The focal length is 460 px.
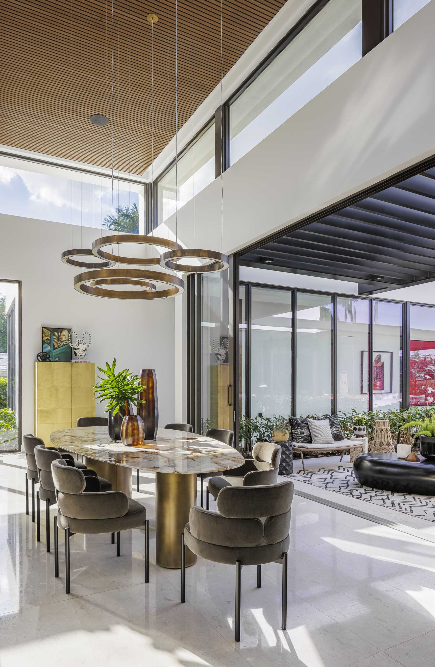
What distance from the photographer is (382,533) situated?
3.97 m

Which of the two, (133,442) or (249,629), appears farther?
(133,442)

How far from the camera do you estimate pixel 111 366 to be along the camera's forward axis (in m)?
8.42

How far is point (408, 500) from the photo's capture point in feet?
16.8

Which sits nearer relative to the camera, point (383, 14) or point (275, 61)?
point (383, 14)

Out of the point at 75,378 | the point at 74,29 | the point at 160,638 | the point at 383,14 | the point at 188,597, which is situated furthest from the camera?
the point at 75,378

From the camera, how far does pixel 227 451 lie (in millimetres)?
3688

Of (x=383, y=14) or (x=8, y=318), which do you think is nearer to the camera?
(x=383, y=14)

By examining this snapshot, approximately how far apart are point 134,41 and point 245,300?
4.20 meters

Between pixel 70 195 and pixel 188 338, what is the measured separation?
3.66m

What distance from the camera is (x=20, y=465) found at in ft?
21.9

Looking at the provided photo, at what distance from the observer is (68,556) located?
2826mm

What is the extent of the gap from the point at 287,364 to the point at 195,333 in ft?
6.96

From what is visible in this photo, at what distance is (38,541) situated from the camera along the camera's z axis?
3691mm

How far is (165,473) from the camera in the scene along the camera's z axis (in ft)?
9.74

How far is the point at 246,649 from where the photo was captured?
2281 millimetres

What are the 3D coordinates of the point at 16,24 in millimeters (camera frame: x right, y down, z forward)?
(-2134, -3287, 4840)

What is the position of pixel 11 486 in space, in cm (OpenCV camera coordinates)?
(-245, 183, 543)

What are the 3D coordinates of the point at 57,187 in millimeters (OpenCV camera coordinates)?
(-2921, -2662, 8320)

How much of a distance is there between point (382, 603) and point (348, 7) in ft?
15.9

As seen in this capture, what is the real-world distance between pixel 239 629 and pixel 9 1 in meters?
5.73

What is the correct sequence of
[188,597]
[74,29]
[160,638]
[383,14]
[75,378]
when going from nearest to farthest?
[160,638]
[188,597]
[383,14]
[74,29]
[75,378]

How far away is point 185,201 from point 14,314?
11.6 ft
